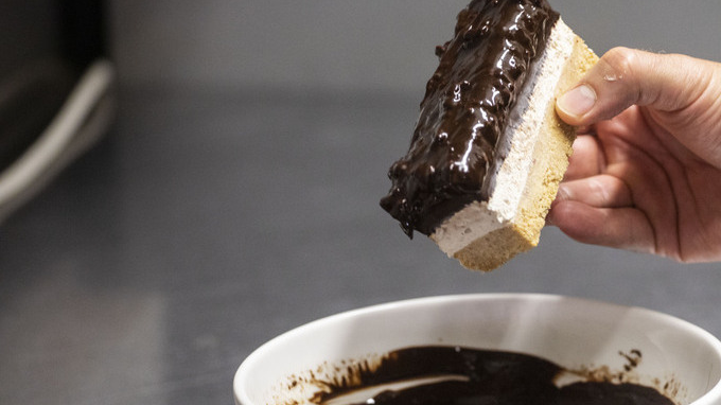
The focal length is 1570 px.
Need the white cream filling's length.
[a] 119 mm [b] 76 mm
[a] 119 mm
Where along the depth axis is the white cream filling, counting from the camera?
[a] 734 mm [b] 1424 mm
[a] 734 mm
